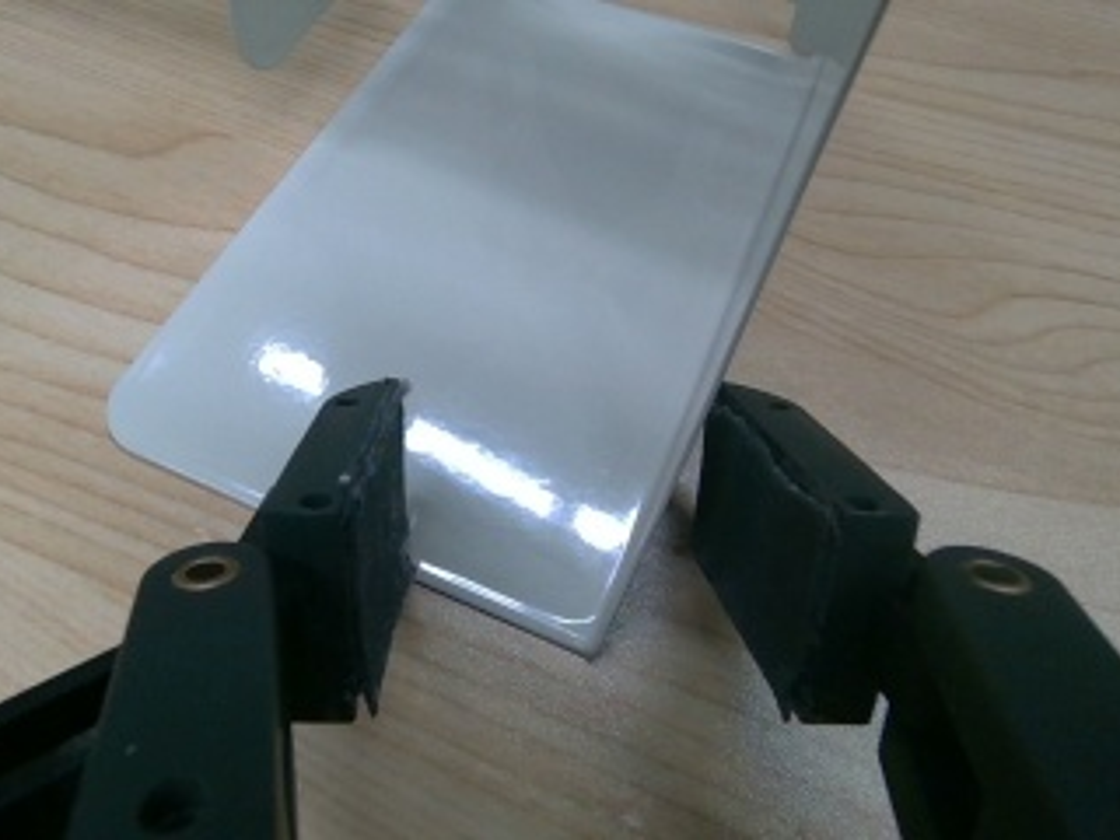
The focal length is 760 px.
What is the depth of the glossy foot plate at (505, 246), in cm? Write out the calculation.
Real span ≈ 8.8 cm
Opposite edges: (317, 143), (736, 330)
Span in the image = √((736 − 317)² + (330 − 143)²) = 459 px
Depth = focal length × real span ÷ span in the image = 760 × 8.8 ÷ 459 = 14.6 cm
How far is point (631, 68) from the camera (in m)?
0.160
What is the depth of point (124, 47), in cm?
17.0
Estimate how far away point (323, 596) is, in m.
0.071
